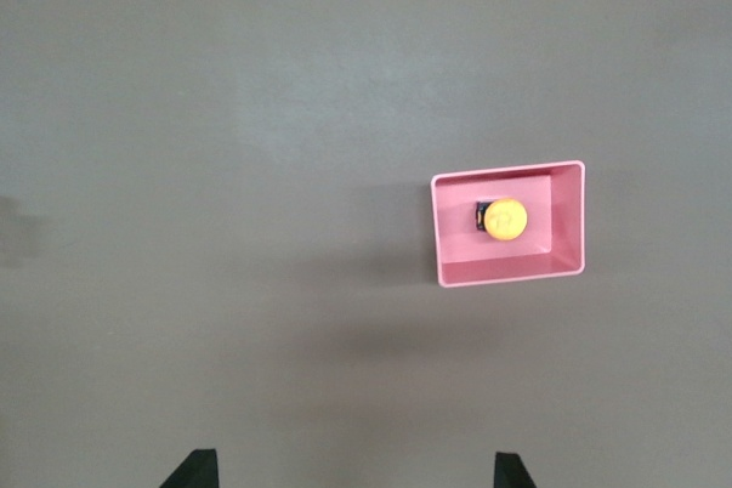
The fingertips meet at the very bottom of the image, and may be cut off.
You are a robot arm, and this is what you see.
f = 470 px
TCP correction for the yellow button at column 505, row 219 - right 119 mm, up 96 mm
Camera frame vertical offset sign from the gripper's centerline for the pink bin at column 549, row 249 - up
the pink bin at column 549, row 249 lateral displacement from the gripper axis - right 190 mm
